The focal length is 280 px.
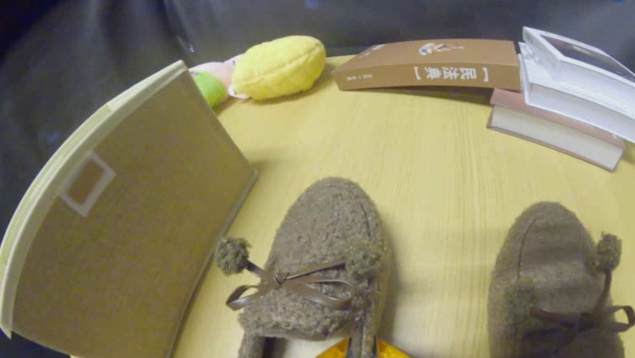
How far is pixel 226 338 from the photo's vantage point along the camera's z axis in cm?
19.0

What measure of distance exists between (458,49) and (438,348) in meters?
0.422

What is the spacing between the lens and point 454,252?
189 mm

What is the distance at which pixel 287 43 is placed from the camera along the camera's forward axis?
435 millimetres

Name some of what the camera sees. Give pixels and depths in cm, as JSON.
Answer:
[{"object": "brown book", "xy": [427, 64], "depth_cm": 31.6}, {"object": "storage box", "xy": [129, 217], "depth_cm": 18.6}, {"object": "yellow plush toy", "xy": [278, 66], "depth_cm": 41.0}]

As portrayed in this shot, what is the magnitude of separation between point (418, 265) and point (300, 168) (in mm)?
185

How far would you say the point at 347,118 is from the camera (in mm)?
368

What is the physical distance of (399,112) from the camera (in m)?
0.341

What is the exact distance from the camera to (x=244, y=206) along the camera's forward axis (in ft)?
0.996

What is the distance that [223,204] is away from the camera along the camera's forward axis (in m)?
0.286

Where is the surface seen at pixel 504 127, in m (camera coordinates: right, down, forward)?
(0.202, -0.079, 0.260)

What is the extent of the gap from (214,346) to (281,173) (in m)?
0.222

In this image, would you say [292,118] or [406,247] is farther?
[292,118]

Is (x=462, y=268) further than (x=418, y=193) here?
No

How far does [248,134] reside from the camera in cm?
42.7

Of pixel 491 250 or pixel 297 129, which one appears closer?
pixel 491 250

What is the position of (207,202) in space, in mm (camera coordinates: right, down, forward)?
(-111, 22, 265)

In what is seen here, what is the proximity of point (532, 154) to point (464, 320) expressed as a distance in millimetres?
207
